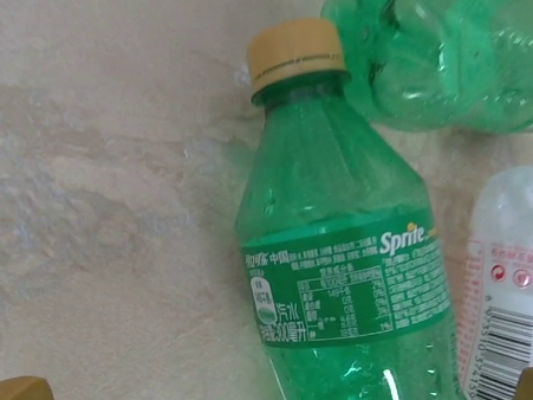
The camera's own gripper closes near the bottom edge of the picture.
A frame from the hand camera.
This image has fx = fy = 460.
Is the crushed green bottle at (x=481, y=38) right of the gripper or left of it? right
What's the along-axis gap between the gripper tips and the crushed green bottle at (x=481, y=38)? 83 mm
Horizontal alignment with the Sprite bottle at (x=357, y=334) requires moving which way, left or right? right
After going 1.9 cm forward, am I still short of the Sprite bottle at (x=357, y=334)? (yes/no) yes
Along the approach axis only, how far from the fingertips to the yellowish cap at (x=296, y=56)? 72 mm
